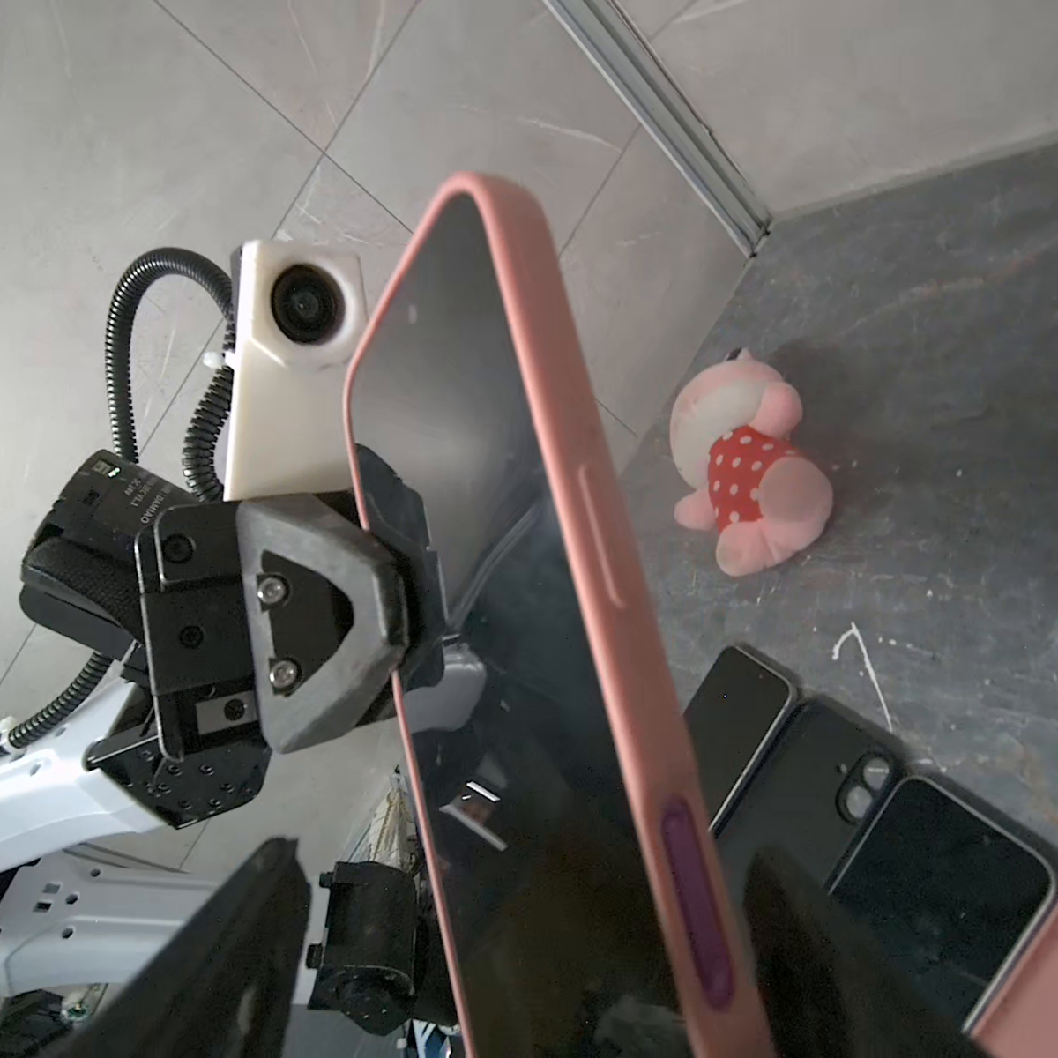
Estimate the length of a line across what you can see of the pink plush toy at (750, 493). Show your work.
Physical size ~ 16.3 cm
Endpoints: (705, 369), (776, 564)
Apparent size = sqrt((776 - 705)**2 + (564 - 369)**2) = 208 px
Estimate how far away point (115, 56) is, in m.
0.53
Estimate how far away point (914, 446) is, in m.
0.41
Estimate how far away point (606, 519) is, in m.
0.07
